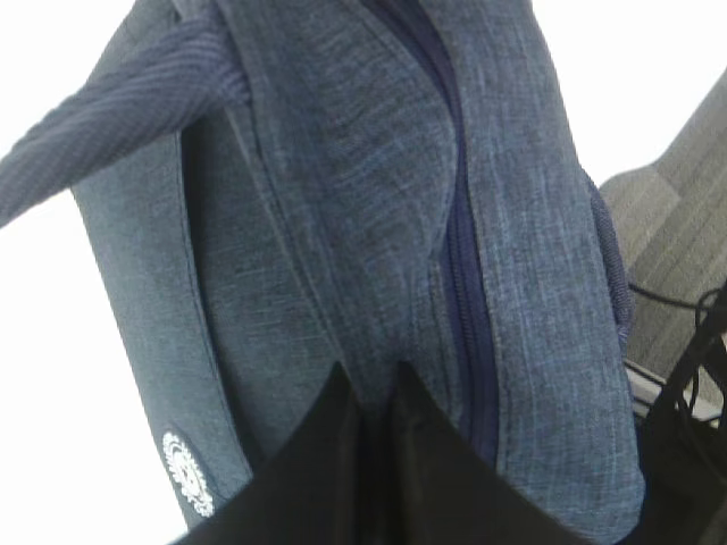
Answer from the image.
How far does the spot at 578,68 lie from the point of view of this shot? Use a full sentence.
The camera's distance to the spot at 578,68 comes out to 37.9 cm.
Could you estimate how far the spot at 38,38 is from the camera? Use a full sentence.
The depth at the spot at 38,38 is 32.2 cm.
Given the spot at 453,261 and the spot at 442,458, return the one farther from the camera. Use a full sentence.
Between the spot at 453,261 and the spot at 442,458, the object deeper in the scene is the spot at 453,261.
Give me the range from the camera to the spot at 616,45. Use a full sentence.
The camera is separated from the spot at 616,45 by 38.5 cm.
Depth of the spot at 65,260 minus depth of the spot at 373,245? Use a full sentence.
The depth of the spot at 65,260 exceeds that of the spot at 373,245 by 20.9 cm.
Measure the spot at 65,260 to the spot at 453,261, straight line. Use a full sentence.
The distance separating the spot at 65,260 and the spot at 453,261 is roughly 27.2 cm.
